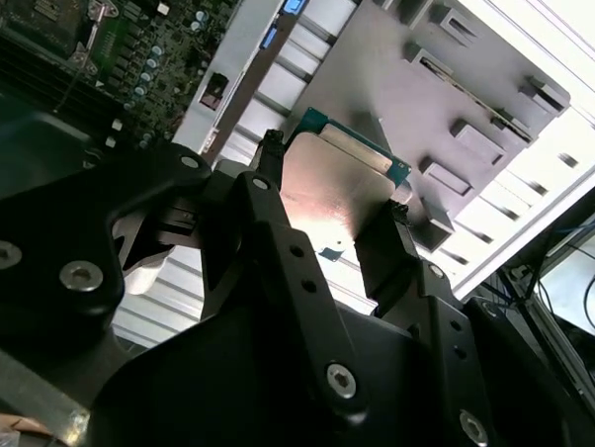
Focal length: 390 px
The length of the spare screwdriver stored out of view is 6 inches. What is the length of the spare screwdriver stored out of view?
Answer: The spare screwdriver is 6 inches long.
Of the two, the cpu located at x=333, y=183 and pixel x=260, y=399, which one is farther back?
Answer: the cpu located at x=333, y=183
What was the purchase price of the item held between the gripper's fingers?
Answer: The photo cannot show that.
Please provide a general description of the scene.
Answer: A black mechanical gripper with visible metal screws holds a square, metal-topped electronic component. Behind it are a grey metal panel with raised tabs and a pale, slotted surface. A green circuit board is visible at the upper left, and some cables appear at the right edge.
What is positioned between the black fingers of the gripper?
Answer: A square metallic chip.
